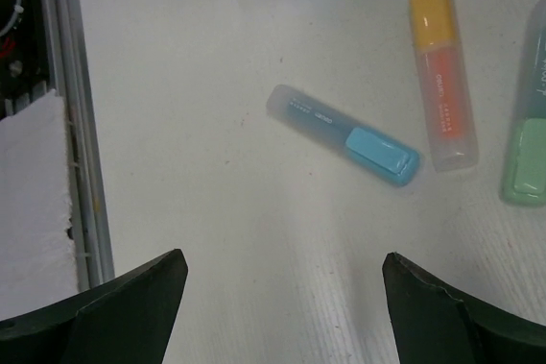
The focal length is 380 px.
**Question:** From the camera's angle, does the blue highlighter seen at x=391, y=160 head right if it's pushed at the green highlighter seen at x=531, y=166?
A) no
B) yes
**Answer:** B) yes

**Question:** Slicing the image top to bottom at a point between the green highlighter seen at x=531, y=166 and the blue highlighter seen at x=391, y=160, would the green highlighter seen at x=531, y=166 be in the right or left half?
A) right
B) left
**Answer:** A) right

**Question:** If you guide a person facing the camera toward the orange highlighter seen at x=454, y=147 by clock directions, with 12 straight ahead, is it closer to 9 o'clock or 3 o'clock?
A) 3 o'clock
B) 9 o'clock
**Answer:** B) 9 o'clock

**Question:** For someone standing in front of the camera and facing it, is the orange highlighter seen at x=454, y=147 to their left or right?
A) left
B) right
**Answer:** A) left

